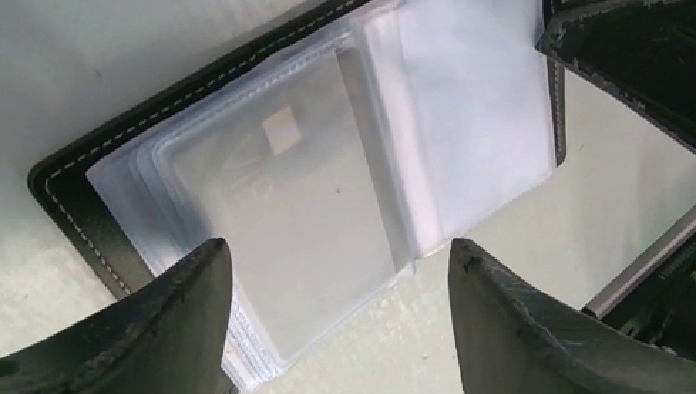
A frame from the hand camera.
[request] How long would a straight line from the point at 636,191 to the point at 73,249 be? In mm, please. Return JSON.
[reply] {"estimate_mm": 258}
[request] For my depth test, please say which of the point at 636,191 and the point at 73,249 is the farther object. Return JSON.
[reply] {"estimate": "point at 636,191"}
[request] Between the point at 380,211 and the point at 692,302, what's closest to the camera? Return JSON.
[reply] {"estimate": "point at 380,211"}
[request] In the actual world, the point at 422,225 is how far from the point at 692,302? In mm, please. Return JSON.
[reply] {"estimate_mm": 233}
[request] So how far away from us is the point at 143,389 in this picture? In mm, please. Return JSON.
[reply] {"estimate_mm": 84}
